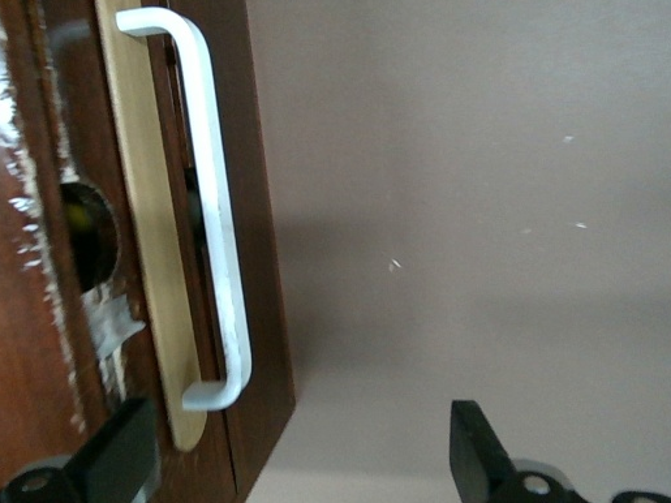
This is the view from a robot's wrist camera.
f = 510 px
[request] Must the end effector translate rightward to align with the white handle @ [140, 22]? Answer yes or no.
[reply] no
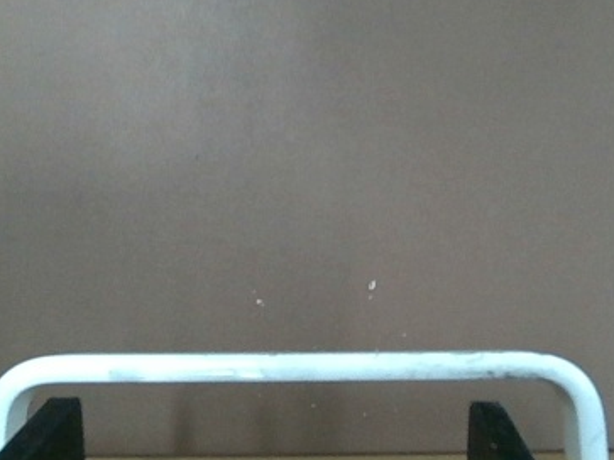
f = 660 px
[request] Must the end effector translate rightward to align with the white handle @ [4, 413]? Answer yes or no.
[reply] no
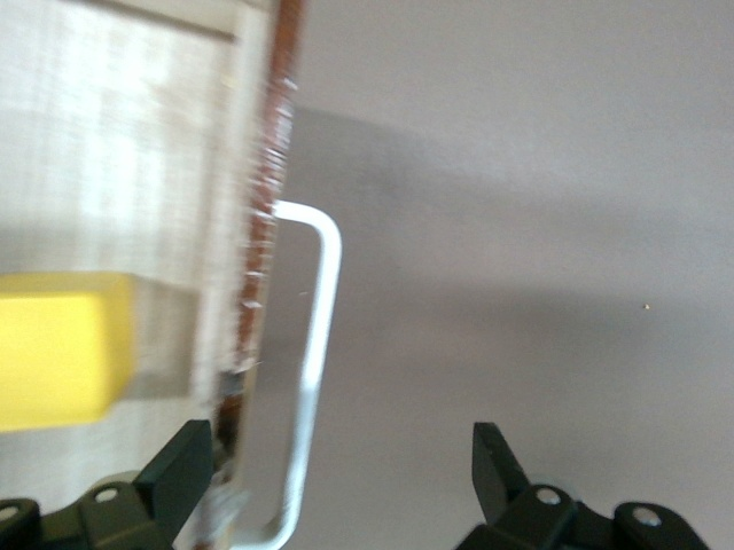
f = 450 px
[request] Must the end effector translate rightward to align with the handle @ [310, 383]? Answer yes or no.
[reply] no
